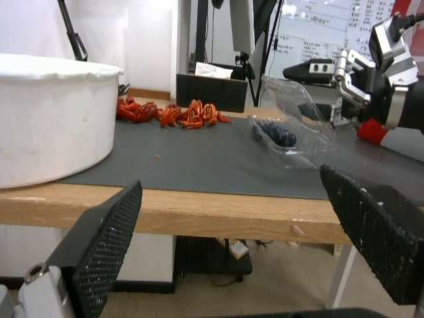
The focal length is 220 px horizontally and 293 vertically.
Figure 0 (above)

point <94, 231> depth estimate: 0.08m
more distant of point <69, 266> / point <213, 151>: point <213, 151>
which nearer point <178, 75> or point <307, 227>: point <307, 227>
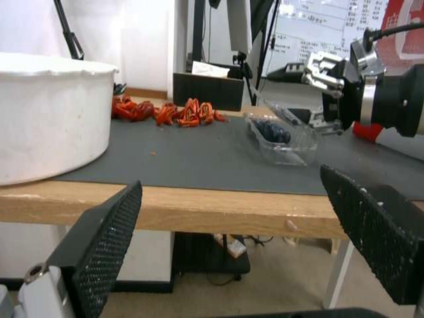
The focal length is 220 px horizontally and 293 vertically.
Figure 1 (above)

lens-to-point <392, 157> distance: 0.43m
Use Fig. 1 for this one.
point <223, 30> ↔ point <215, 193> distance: 2.58m
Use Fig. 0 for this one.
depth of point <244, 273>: 1.22m
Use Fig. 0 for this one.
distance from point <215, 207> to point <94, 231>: 0.15m
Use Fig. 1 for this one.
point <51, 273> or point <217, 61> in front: point <51, 273>
